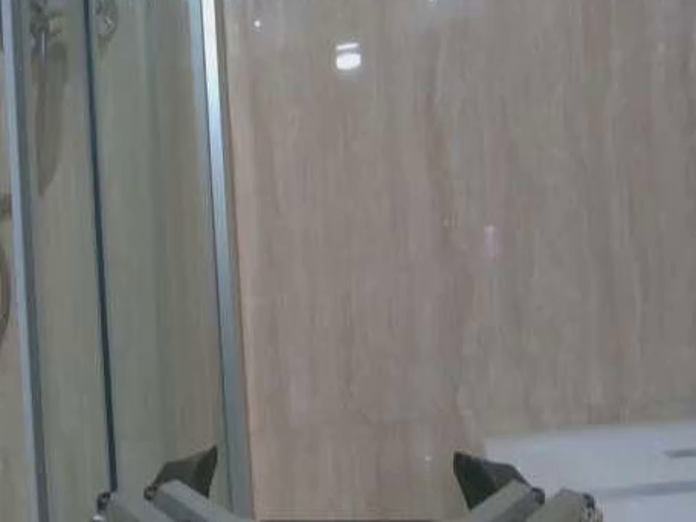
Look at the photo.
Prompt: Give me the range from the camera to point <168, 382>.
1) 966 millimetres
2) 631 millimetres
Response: 2)

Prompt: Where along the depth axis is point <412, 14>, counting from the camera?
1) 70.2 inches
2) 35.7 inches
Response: 2)

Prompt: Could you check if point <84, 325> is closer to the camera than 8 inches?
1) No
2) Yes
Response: 1)

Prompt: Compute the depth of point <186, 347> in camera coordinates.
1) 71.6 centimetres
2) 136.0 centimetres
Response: 1)

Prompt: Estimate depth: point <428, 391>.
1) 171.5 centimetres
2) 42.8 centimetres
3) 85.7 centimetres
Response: 3)

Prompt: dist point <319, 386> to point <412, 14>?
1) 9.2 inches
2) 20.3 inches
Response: 2)

